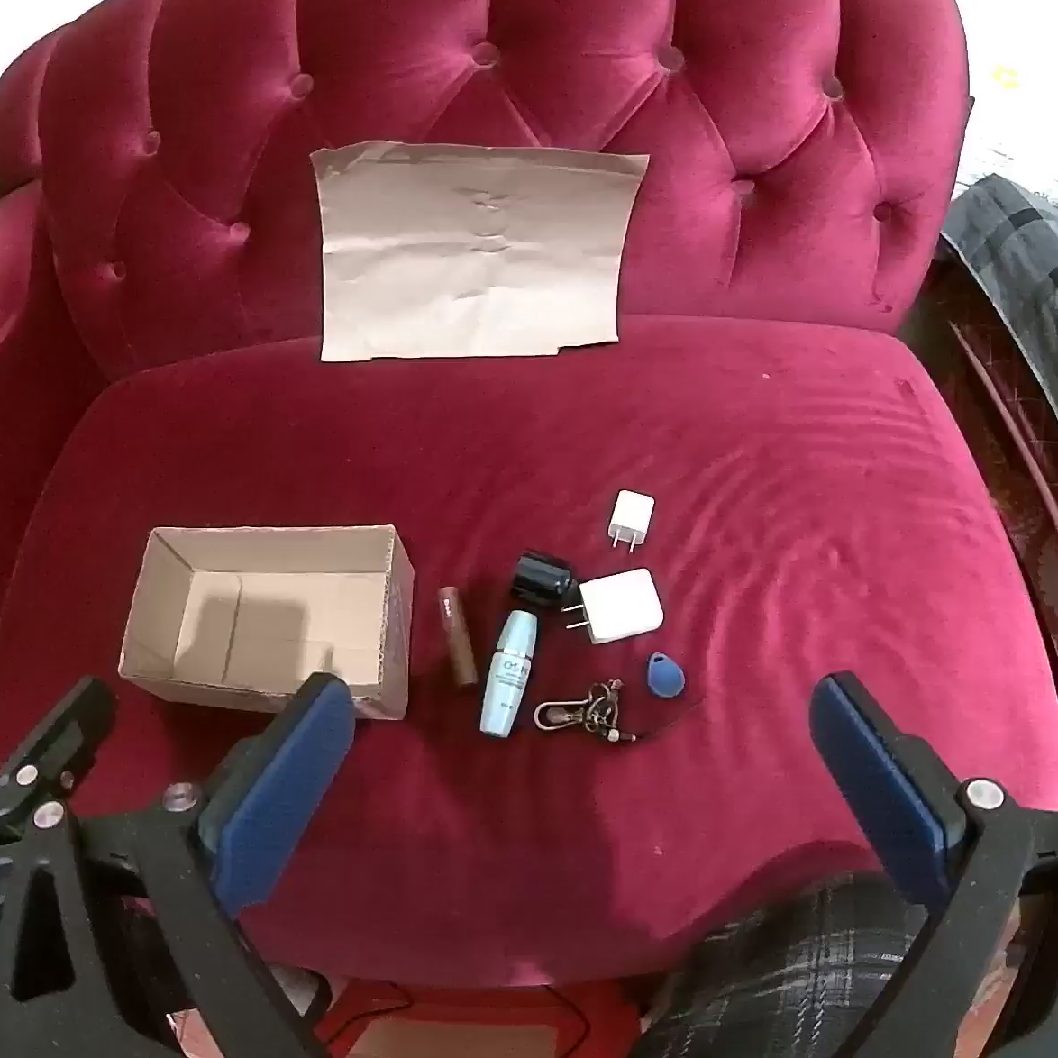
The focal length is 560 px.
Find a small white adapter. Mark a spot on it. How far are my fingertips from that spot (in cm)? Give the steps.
Where the fingertips would meet: pixel (592, 669), depth ≈ 12.9 cm
Small white adapter: pixel (619, 605), depth ≈ 37.3 cm
Ahead = object depth − fingertip depth = 37.3 − 12.9 = 24.4 cm
Right of the fingertips ≈ 2.0 cm
Down from the fingertips ≈ 2.4 cm
Distance = √(ahead² + right² + down²) = √(24.4² + 2.0² + 2.4²) = 24.6 cm
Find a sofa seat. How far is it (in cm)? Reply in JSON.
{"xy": [824, 527], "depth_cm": 44.1}
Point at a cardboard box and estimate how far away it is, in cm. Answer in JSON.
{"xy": [233, 616], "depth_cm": 36.5}
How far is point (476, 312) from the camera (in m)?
0.518
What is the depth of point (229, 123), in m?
0.355
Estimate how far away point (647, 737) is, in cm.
35.1
